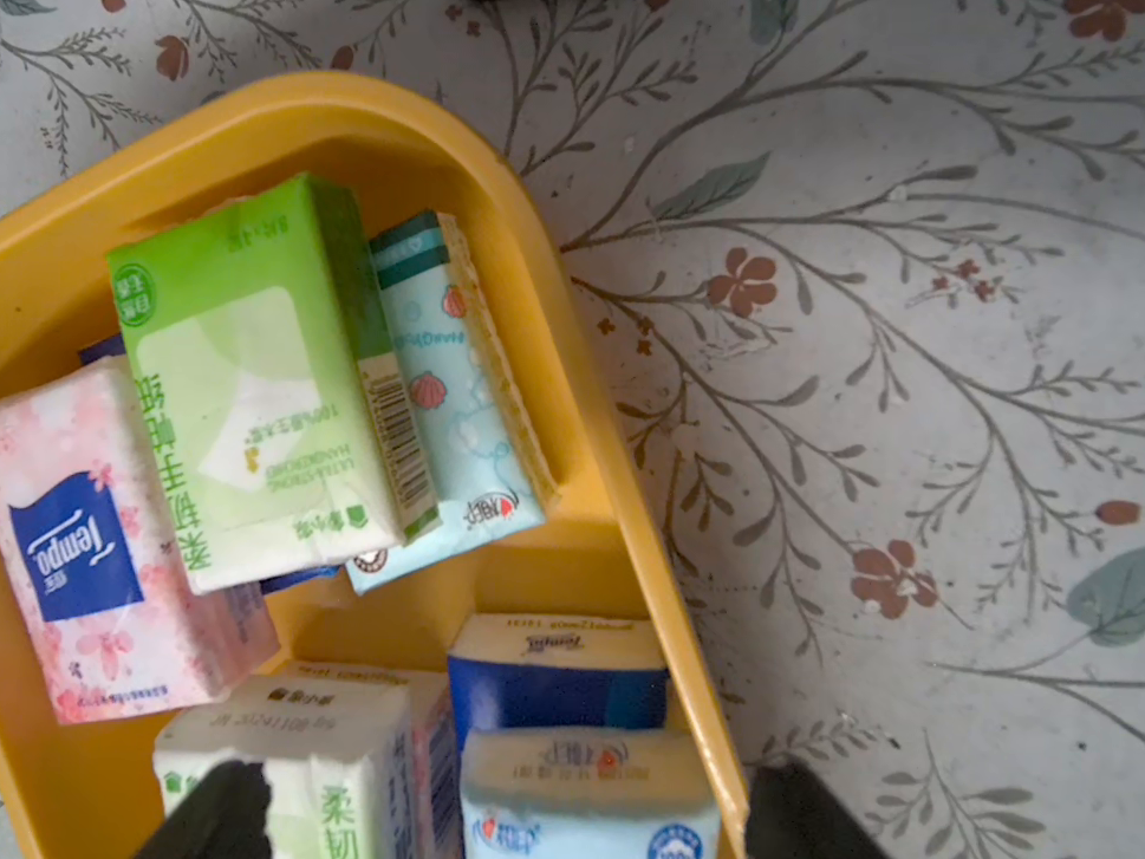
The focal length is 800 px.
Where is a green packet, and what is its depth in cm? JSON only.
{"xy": [280, 421], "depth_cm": 16.5}
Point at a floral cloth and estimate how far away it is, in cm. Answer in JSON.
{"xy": [1131, 293], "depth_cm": 17.8}
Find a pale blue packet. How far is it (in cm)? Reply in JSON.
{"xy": [485, 461], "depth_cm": 18.9}
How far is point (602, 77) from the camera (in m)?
0.203
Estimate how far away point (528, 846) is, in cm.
16.0
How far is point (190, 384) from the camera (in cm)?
17.0
